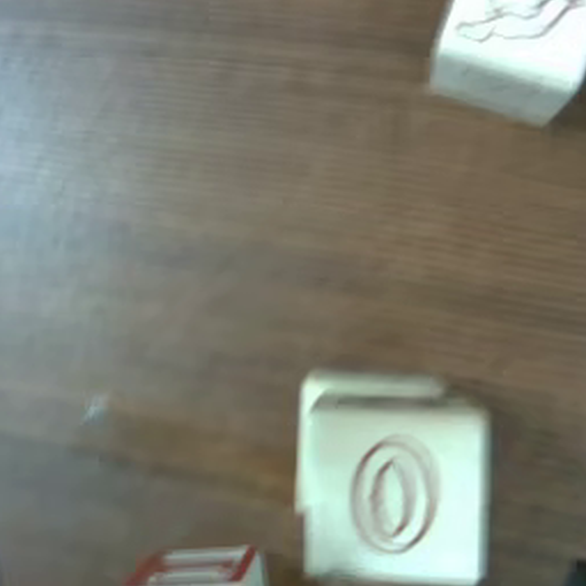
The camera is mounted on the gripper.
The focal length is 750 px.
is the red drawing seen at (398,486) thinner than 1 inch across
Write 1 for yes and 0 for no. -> 1
